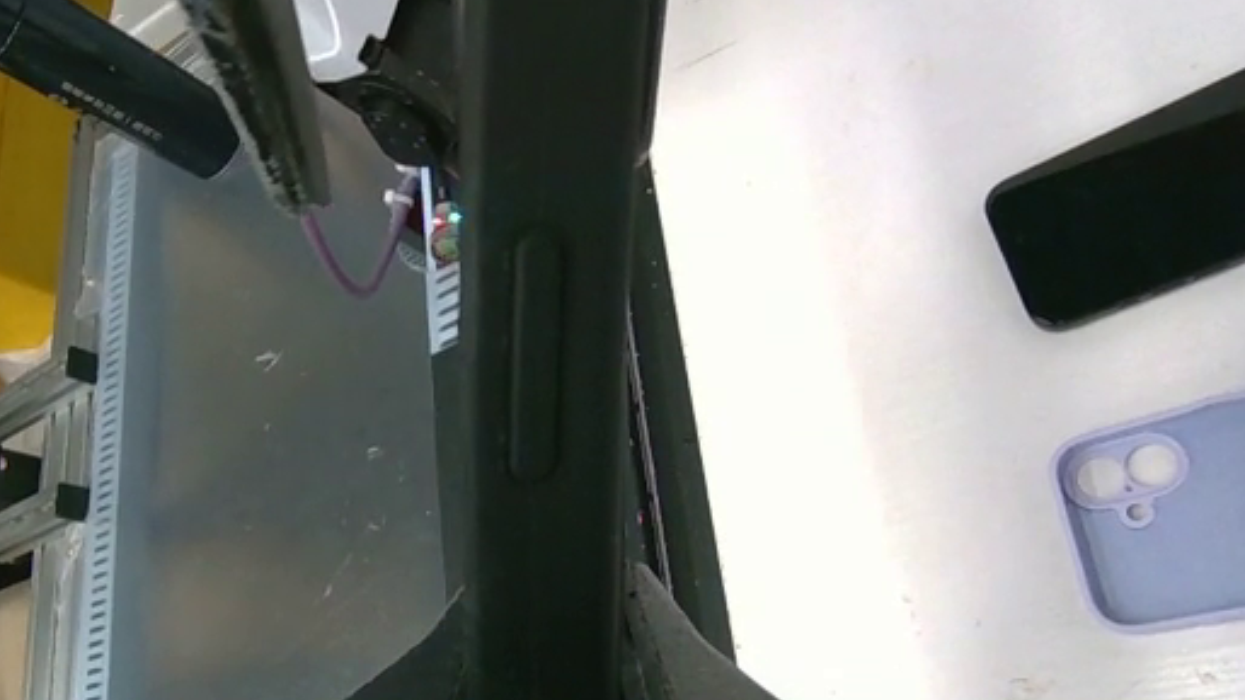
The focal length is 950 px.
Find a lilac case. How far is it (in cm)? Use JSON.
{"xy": [1205, 507], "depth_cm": 33.0}
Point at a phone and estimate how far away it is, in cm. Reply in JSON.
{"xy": [1231, 173], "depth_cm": 34.6}
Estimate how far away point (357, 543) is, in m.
0.567
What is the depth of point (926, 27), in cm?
43.4
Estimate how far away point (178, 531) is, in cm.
67.7
